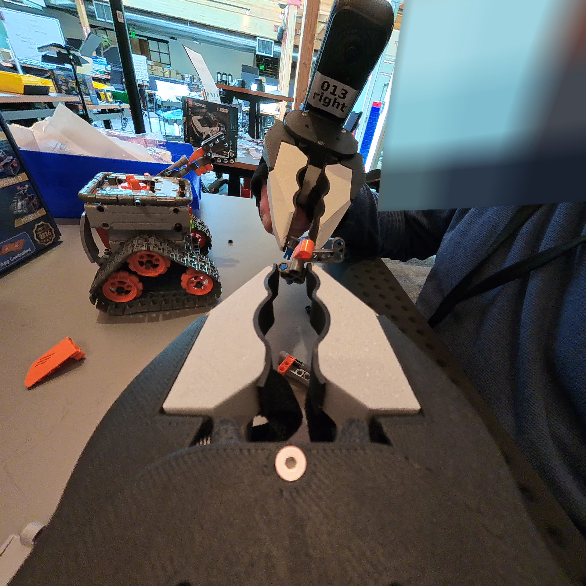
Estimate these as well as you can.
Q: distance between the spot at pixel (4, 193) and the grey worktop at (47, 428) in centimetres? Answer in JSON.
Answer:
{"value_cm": 27.8}
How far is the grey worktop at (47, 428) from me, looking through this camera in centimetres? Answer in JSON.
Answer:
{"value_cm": 17.5}
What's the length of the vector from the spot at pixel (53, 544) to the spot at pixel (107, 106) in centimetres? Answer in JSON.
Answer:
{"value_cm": 361.8}
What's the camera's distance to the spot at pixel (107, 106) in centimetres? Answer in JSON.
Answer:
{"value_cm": 248.9}
